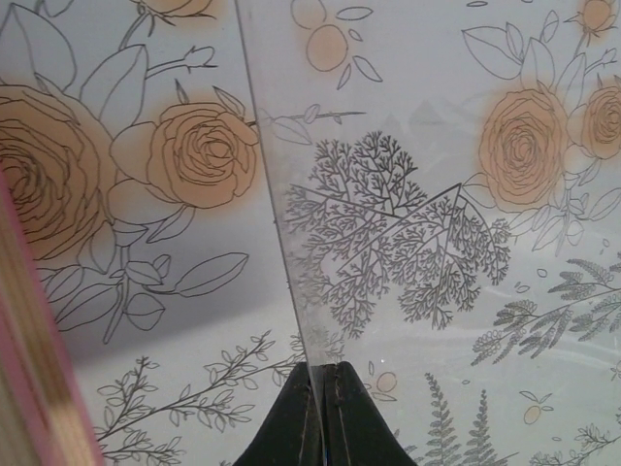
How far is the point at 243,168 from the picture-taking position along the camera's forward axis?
4.28 inches

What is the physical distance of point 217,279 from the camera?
11.1cm

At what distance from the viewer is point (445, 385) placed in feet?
0.478

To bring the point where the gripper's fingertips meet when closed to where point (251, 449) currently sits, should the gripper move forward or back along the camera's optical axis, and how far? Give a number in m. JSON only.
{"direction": "back", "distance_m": 0.037}

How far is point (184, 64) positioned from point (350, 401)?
0.083 meters

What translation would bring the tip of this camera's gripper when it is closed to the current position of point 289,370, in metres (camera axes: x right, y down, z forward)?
(-0.009, 0.006, 0.028)

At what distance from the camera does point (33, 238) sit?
0.095 m

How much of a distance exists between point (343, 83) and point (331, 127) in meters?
0.013

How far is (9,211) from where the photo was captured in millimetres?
92

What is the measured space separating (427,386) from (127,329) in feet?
0.321

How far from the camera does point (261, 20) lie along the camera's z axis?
10.4 cm

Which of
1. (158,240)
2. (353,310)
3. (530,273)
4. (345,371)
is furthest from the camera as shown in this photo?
(530,273)

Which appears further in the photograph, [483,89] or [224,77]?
[483,89]

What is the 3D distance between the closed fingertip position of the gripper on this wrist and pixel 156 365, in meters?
0.045

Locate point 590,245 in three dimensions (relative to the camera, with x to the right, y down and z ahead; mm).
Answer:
(108, 5, 160)

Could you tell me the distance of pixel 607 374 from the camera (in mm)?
177

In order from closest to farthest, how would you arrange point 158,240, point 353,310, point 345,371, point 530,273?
point 345,371 < point 158,240 < point 353,310 < point 530,273

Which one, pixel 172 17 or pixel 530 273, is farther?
pixel 530 273

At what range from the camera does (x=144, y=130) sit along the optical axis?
0.324ft

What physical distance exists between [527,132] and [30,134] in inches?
5.64

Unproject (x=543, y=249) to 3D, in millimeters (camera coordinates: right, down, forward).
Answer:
(85, 6, 152)

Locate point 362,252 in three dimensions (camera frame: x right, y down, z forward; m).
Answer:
(0.015, 0.006, 0.125)

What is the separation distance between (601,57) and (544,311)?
9.3 centimetres

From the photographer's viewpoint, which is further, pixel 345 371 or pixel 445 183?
pixel 445 183

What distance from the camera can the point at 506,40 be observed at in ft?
0.429

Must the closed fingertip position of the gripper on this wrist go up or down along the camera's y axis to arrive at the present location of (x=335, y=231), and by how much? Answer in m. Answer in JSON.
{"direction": "up", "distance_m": 0.035}
